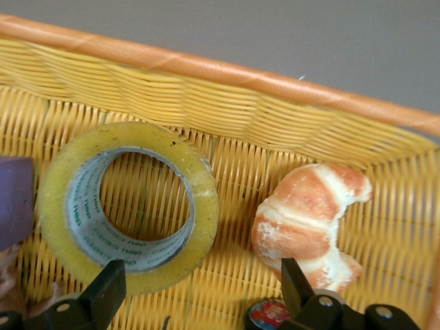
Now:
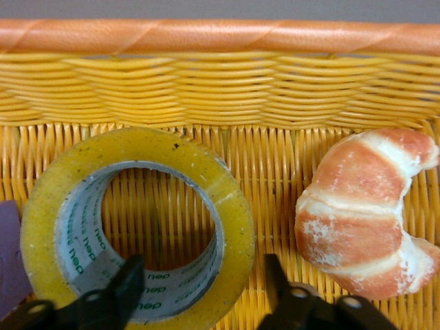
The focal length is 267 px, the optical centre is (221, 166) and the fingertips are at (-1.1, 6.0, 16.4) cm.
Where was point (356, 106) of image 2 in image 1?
[318, 143]
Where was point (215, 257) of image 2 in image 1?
[185, 234]
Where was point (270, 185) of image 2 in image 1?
[241, 190]
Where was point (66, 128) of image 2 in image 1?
[87, 109]
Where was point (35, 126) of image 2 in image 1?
[63, 102]
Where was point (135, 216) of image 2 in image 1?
[127, 192]
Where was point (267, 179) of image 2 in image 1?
[240, 184]
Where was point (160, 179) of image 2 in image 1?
[154, 166]
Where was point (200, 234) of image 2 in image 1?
[177, 218]
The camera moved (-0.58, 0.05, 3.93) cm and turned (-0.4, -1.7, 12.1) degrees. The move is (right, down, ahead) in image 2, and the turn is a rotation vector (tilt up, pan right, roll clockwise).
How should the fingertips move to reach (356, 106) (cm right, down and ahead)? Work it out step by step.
Same point in image 1: (318, 143)
Lens distortion: small
Corrected for the turn = (318, 143) rotated by (0.4, 1.7, -12.1) degrees = (320, 120)
Parallax in x = 320 - 356 = -36 px
Pixels from centre = 320 - 221 = 99 px
Depth = (focal length * move right - pixels from centre * move ahead) / parallax = (267 * (-0.58) - 99 * 3.93) / (-36) = (-154.86 - 389.07) / (-36) = -543.93 / (-36) = 15.1 cm
Right of the camera = (x - centre x) * depth / focal length = (356 - 221) * 15.1 / 267 = 7.6 cm
Down from the camera = (y - centre y) * depth / focal length = (106 - 166) * 15.1 / 267 = -3.4 cm
From the fingertips = (right, down, depth) - fingertips = (7.6, -3.4, 15.1) - (-1.1, 6.0, 16.4) = (8.7, -9.4, -1.3) cm
Would closing now pinch that exact spot? no
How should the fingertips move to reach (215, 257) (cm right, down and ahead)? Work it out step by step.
Same point in image 1: (185, 234)
Lens distortion: small
Corrected for the turn = (185, 234) rotated by (0.4, 1.7, -12.1) degrees = (208, 237)
Parallax in y = 237 - 257 = -20 px
Pixels from centre = 237 - 166 = 71 px
Depth = (focal length * move down - pixels from centre * move ahead) / parallax = (267 * 0.05 - 71 * 3.93) / (-20) = (13.35 - 279.03) / (-20) = -265.68 / (-20) = 13.3 cm
Right of the camera = (x - centre x) * depth / focal length = (215 - 221) * 13.3 / 267 = -0.3 cm
Down from the camera = (y - centre y) * depth / focal length = (257 - 166) * 13.3 / 267 = 4.5 cm
From the fingertips = (right, down, depth) - fingertips = (-0.3, 4.5, 13.3) - (-1.1, 6.0, 16.4) = (0.8, -1.5, -3.1) cm
Would closing now pinch that exact spot? maybe
